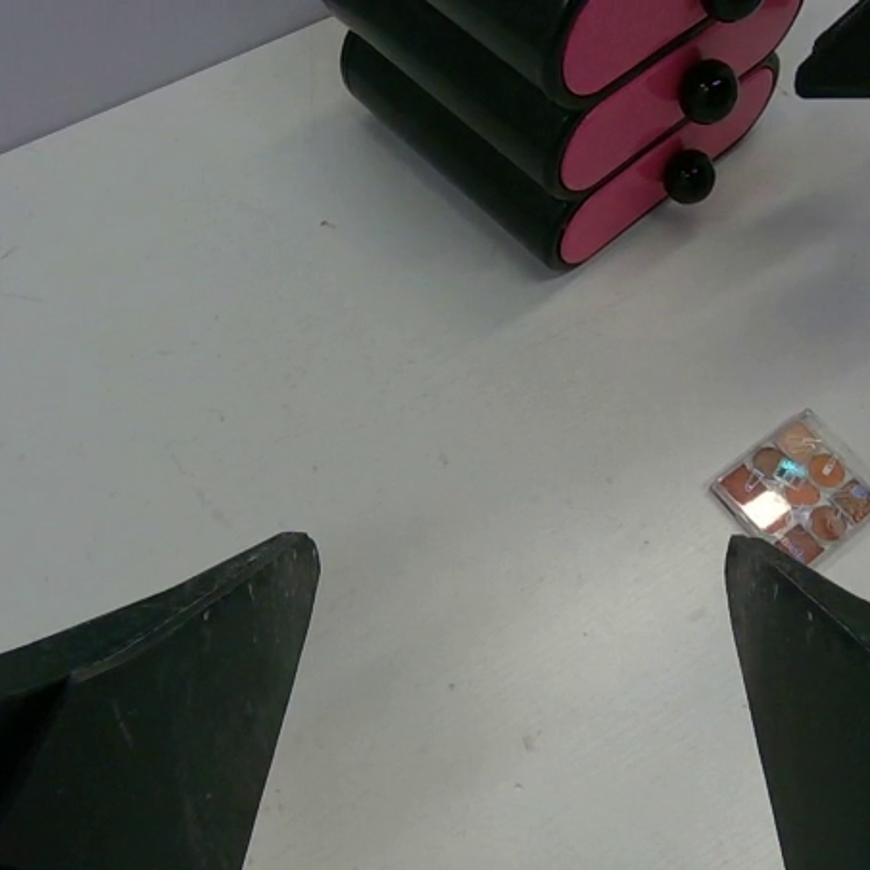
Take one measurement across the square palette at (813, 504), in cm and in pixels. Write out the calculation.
Real span ≈ 6.9 cm
Edges: (755, 446), (850, 541)
Apparent span = √((850 − 755)² + (541 − 446)²) = 134 px
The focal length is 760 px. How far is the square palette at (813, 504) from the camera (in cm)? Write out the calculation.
Distance from the camera = focal length × real span ÷ apparent span = 760 × 6.9 ÷ 134 = 39.1 cm
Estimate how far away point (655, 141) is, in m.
0.404
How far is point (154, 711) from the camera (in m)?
0.091
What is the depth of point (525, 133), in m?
0.357
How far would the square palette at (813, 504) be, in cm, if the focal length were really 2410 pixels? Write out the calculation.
Distance from the camera = focal length × real span ÷ apparent span = 2410 × 6.9 ÷ 134 = 124.1 cm
